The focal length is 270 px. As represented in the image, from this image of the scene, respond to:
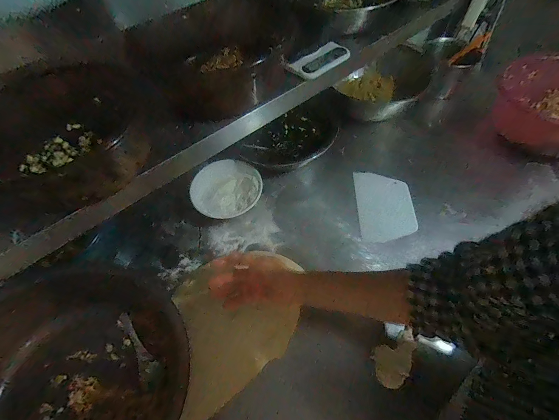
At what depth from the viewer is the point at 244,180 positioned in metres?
0.653

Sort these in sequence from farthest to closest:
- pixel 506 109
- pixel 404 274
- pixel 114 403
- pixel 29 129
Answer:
pixel 506 109 → pixel 29 129 → pixel 114 403 → pixel 404 274

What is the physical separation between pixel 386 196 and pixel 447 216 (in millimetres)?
136

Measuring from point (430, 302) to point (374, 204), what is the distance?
33.9 cm

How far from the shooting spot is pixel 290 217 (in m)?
0.627

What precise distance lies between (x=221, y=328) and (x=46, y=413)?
0.276 meters

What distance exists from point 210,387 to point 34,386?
0.879ft

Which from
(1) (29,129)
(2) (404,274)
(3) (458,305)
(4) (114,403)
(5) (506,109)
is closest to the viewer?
(3) (458,305)

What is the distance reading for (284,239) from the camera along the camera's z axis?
1.961ft

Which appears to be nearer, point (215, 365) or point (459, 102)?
point (215, 365)

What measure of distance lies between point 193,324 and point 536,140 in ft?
3.037

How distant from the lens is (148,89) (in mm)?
545

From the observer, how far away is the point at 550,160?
689 mm

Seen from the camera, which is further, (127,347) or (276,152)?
(276,152)

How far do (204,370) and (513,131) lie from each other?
0.924 meters

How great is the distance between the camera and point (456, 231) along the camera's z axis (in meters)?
0.588

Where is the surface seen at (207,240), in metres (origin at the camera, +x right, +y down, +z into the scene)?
(-0.162, 0.068, 0.602)

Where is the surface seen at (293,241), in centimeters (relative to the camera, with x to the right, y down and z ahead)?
(3.1, 6.9, 59.5)

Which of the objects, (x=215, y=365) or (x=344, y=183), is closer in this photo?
(x=215, y=365)

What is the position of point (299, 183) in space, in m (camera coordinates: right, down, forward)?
(0.051, -0.067, 0.679)

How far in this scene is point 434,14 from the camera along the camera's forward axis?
0.760m

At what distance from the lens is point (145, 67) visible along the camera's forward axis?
0.515 m

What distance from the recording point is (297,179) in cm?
68.5
